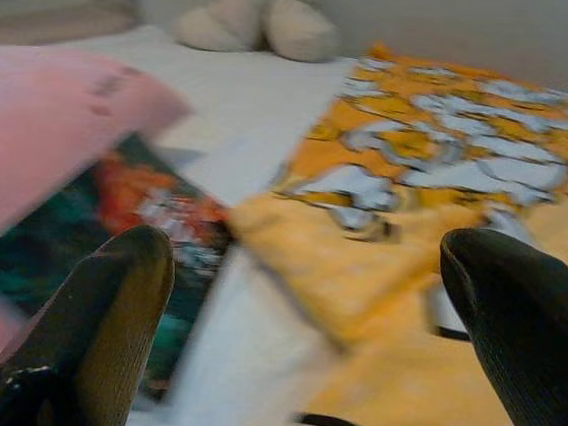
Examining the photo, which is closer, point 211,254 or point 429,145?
point 211,254

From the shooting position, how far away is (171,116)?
0.475 metres

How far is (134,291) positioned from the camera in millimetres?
76

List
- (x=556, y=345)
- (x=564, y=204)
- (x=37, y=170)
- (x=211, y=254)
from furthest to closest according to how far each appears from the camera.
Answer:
(x=564, y=204) → (x=211, y=254) → (x=37, y=170) → (x=556, y=345)

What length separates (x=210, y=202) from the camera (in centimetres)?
39.8

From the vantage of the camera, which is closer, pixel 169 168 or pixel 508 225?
pixel 508 225

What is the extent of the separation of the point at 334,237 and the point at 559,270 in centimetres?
26.1

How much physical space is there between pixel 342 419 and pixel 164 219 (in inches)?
8.24

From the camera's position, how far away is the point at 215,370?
0.896 feet

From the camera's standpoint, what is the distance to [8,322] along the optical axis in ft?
0.722

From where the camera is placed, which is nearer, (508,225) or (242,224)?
(508,225)

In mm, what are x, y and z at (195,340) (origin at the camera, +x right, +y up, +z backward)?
(-62, -89, -290)

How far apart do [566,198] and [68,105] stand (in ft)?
1.780

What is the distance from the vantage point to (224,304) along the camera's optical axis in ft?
1.048

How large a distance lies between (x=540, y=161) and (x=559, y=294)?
63.6 cm

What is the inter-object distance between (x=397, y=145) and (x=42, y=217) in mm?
482

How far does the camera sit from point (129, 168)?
34.4 centimetres

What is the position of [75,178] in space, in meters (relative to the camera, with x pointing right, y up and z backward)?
(-0.150, 0.025, -0.292)

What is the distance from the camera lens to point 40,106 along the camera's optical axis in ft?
1.032

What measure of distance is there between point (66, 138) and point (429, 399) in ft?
0.968

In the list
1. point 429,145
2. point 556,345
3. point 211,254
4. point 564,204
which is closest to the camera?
point 556,345

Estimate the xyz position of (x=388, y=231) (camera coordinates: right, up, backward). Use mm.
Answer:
(86, -15, -349)

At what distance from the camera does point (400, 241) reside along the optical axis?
335 millimetres
